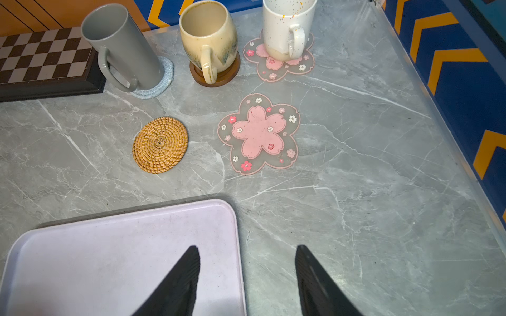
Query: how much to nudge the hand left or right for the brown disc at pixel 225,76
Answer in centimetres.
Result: Best guess: 4.8 cm to the left.
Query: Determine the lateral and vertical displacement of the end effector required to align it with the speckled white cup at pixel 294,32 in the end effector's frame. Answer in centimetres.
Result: Jog 7.0 cm to the right and 12.4 cm up.
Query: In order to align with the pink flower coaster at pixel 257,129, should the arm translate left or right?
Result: Right, judging by the image.
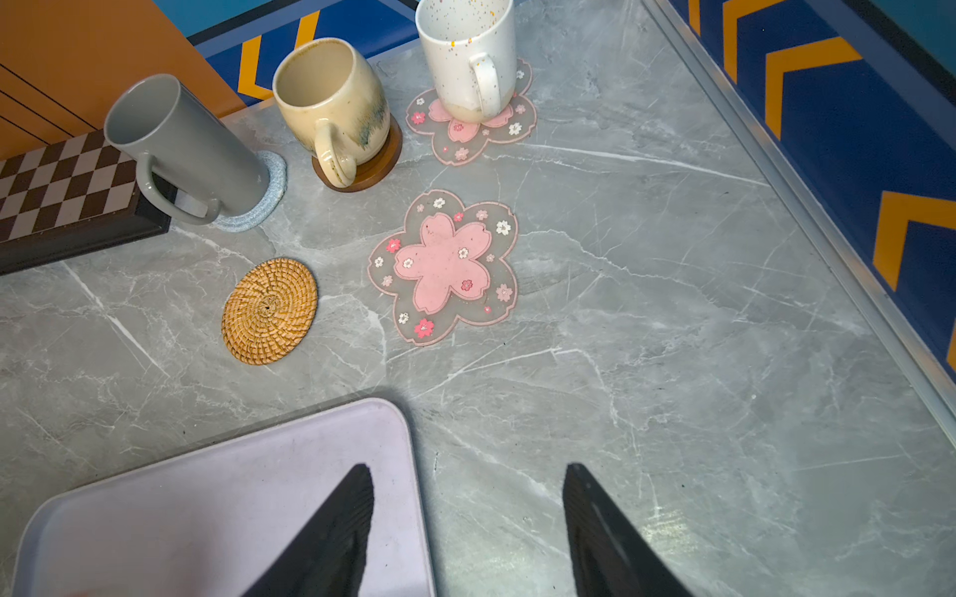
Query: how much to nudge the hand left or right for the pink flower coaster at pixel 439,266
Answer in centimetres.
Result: Best guess: 3.0 cm to the left.
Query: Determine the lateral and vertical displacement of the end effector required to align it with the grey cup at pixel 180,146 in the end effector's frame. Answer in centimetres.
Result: Jog 26.9 cm to the left and 6.2 cm up.
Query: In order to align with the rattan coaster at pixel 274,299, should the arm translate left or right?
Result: Left, judging by the image.
